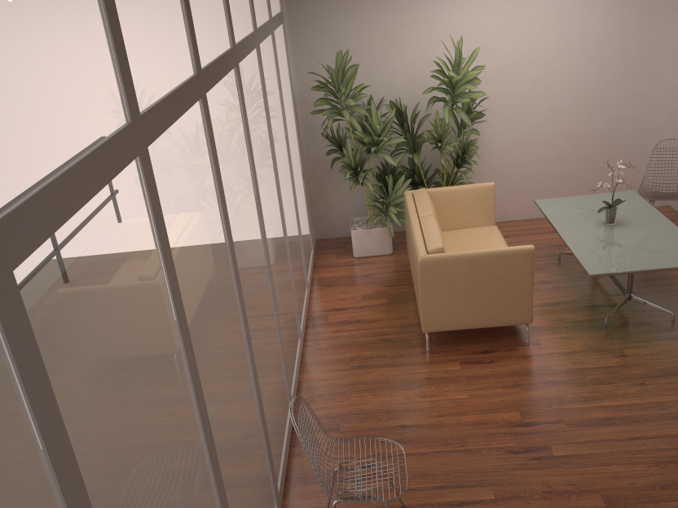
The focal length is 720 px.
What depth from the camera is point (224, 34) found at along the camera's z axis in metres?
3.90

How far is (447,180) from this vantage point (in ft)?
25.6

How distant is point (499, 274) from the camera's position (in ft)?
18.0

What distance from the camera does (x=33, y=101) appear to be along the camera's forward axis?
1565mm

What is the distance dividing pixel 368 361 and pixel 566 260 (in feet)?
8.41

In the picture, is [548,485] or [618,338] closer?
[548,485]

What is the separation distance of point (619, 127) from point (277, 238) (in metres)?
4.57

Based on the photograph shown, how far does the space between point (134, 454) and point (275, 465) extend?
2.34m

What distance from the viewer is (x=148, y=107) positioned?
7.87 ft

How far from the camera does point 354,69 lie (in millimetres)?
7165

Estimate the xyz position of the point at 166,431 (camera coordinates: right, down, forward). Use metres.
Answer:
(-0.54, 0.55, 2.19)

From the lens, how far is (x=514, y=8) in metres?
7.53

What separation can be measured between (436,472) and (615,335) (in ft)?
7.15

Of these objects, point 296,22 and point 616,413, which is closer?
point 616,413

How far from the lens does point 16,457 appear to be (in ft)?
4.25

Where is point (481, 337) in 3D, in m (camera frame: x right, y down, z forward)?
(1.15, 0.68, 5.84)

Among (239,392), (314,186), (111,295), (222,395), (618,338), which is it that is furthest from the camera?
(314,186)

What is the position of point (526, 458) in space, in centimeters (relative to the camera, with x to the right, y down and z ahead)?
(115, 126, 435)

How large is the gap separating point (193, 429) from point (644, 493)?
2.77m

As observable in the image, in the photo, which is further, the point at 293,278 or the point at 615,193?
the point at 615,193

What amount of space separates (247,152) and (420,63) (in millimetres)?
3995

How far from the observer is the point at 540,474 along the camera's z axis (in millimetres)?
4203

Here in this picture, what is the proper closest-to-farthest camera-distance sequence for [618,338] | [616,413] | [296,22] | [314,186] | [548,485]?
[548,485]
[616,413]
[618,338]
[296,22]
[314,186]
